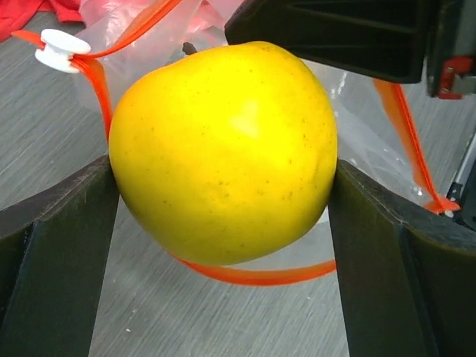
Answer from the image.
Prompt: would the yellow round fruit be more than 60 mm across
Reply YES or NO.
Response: YES.

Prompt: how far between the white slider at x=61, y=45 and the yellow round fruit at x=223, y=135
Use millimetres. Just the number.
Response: 60

